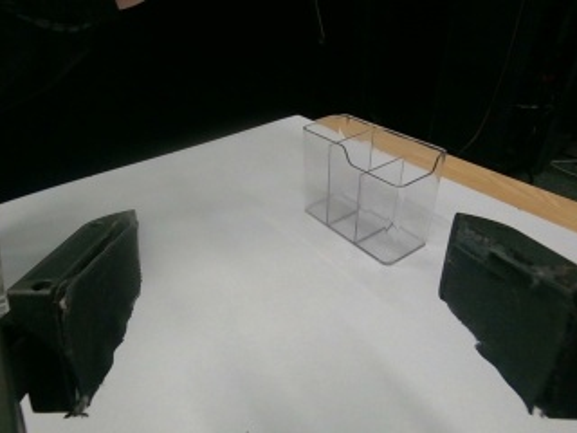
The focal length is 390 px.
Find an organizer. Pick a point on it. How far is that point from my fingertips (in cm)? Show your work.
Where the fingertips would meet: at (282, 239), depth ~ 11.2 cm
Organizer: at (365, 183), depth ~ 35.1 cm
Forward = object depth - fingertip depth = 35.1 - 11.2 = 23.9 cm
Right of the fingertips ~ 9.3 cm
Down from the fingertips ~ -3.6 cm
Total distance = sqrt(forward**2 + right**2 + down**2) = sqrt(23.9**2 + 9.3**2 + (-3.6)**2) = 25.9 cm
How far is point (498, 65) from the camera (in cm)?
130.2
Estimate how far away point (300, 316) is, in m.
0.324
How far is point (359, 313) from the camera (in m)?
0.323
